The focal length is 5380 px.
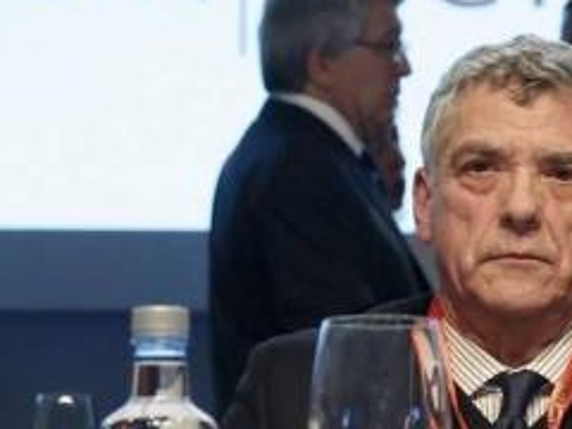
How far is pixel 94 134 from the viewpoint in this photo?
38.3 ft

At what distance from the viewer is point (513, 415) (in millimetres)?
5874

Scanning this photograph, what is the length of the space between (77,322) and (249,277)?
260 cm

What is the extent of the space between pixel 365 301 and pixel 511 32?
8.17ft

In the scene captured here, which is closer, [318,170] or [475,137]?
[475,137]

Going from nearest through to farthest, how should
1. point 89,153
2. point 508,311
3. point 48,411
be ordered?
point 508,311 → point 48,411 → point 89,153

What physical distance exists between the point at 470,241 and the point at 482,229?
2 cm

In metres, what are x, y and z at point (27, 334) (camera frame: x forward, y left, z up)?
(12.13, 0.58, -0.27)

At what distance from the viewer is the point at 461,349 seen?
6.03 m

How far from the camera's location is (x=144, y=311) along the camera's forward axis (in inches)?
195

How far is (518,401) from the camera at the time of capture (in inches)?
232

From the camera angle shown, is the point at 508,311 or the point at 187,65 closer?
the point at 508,311

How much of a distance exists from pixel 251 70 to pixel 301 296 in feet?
7.91

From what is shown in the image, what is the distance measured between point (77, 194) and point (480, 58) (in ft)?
18.4

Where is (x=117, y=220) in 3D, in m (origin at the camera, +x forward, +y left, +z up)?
(11.72, 0.37, -0.01)

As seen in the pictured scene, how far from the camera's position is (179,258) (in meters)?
11.8

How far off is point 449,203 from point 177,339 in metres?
1.11

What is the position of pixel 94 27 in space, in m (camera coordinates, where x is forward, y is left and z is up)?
(11.68, 0.42, 0.41)

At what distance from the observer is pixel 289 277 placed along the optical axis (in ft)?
30.7

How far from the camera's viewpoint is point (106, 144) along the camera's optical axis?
1168cm

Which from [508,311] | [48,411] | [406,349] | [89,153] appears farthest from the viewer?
[89,153]

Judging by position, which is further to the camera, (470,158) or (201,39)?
(201,39)

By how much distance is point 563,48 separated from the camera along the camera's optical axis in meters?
6.11
